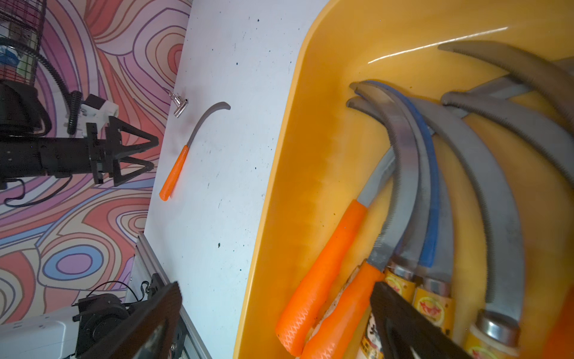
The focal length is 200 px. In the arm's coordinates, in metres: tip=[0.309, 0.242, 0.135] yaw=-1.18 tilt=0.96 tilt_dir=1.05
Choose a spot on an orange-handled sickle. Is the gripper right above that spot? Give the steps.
Orange-handled sickle: at (300, 314)
Where the gripper would land: (355, 268)
Error right in the image: about -0.056 m
Error up in the image: about -0.043 m
Image right, in the arm's axes = (cos(yaw), sin(yaw)) = (cos(-1.18), sin(-1.18)) = (0.381, -0.925)
Image up, in the arm's axes = (-sin(yaw), cos(yaw)) = (0.925, 0.381)
Move = error right * image right + error up * image up = -0.056 * (0.381, -0.925) + (-0.043) * (0.925, 0.381) = (-0.061, 0.035) m
Target = tip + move = (0.309, 0.242) + (-0.061, 0.035) = (0.248, 0.277) m
Length of the move = sqrt((-0.061)^2 + 0.035^2) = 0.070 m
Lined up (within 0.02 m)? 0.070 >= 0.02, so no
